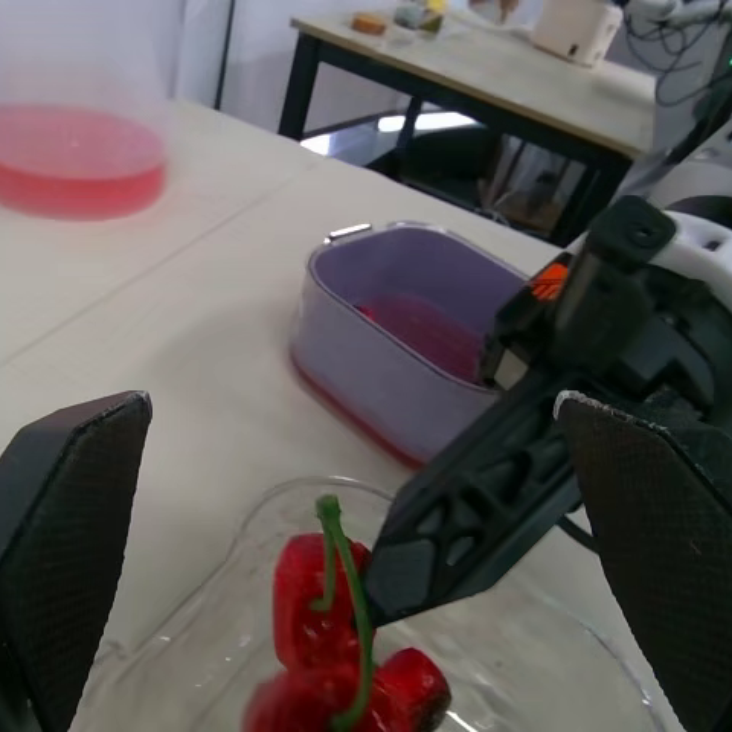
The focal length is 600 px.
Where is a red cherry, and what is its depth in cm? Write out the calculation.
Pixel: (314, 639)
Edge pixels: (311, 534), (317, 665)
Size in the image = √((317 − 311)² + (665 − 534)²) = 131 px
Real size ≈ 2.5 cm
Distance = focal length × real size ÷ size in the image = 600 × 2.5 ÷ 131 = 11.5 cm
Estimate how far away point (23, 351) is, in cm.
34.3
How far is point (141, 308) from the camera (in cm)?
39.7
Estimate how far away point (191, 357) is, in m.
0.370
